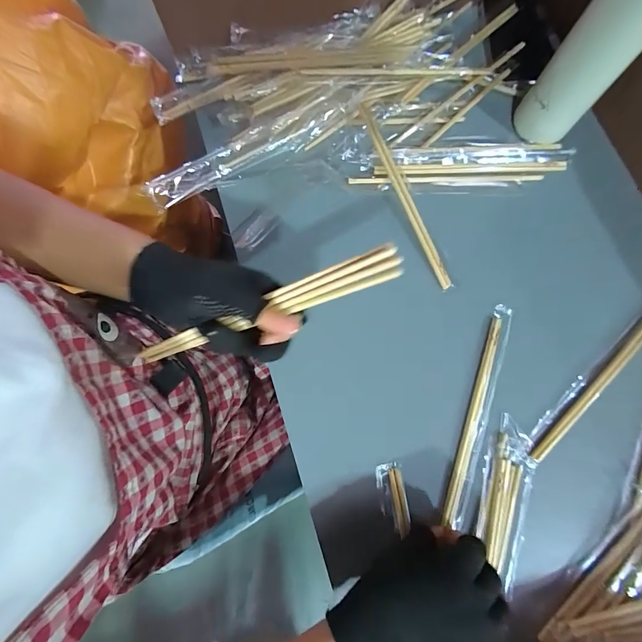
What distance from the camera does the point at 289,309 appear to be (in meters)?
0.281

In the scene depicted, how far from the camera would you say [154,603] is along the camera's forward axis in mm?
750

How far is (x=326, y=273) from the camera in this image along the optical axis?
0.272 meters

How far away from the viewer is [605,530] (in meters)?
0.331

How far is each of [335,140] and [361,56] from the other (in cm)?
9.3

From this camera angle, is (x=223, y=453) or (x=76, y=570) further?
(x=223, y=453)

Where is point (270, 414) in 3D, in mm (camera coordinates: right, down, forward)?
(-67, 124, 445)

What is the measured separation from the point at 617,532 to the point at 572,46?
0.475 meters

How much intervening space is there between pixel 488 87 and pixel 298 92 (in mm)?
247

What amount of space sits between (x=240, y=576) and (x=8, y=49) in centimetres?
98.9

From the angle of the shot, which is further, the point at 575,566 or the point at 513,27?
the point at 513,27

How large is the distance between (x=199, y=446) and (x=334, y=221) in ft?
1.017

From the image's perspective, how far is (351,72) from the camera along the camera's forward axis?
394 mm

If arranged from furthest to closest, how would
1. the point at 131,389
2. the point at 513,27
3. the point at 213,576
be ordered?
the point at 213,576 → the point at 513,27 → the point at 131,389

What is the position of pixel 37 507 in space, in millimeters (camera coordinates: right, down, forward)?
(-148, 97, 176)

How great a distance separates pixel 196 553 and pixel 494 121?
0.670 metres

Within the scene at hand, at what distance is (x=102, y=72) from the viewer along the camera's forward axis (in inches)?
17.09

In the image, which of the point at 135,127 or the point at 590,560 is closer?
the point at 590,560

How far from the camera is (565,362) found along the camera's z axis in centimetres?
36.0

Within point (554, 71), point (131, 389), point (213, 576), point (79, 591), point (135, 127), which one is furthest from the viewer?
point (213, 576)

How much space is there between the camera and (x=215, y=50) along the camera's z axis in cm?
41.4

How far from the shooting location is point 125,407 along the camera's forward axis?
0.903 ft

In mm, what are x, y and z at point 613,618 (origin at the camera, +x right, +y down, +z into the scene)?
(253, 258, 292)
